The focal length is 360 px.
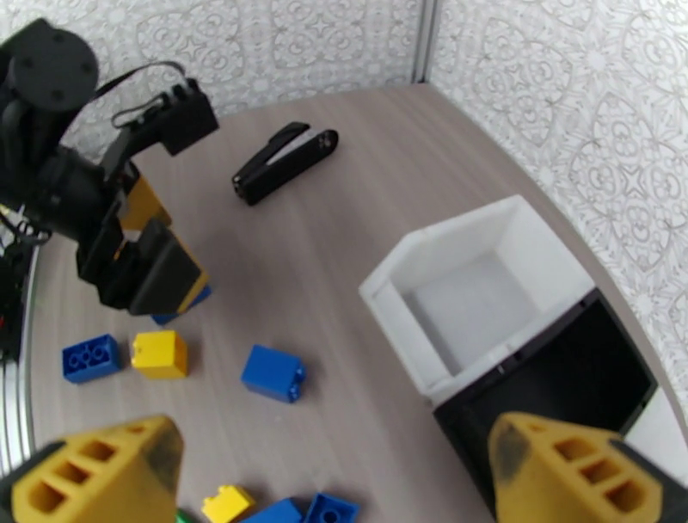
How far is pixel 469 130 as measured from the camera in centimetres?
53.0

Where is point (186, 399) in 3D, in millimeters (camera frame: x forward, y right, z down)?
(272, -133, 117)

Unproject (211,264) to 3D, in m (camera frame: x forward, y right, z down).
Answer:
(0.356, -0.133, 0.001)

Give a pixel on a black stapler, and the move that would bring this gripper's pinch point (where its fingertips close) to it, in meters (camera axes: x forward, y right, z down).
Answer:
(284, 162), offset (0.318, -0.069, -0.168)

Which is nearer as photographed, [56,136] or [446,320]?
[56,136]

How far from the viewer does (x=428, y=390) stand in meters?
0.253

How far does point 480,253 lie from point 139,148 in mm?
330

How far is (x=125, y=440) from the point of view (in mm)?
69

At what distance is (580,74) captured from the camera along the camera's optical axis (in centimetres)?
33.5

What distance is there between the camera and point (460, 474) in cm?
24.2

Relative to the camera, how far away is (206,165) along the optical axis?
45.0cm

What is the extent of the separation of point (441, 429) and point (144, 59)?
2.160 feet

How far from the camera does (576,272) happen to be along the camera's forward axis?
0.888 feet

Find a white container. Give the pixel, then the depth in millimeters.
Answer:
(446,236), 295 millimeters

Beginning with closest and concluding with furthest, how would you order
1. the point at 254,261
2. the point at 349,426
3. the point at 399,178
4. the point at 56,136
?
the point at 56,136, the point at 349,426, the point at 254,261, the point at 399,178

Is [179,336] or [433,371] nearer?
[433,371]

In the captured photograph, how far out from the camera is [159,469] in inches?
2.86

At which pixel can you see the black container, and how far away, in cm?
(560, 378), 28.6 cm

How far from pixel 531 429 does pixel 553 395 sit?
26.5 centimetres

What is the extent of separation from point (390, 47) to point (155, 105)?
0.557 m
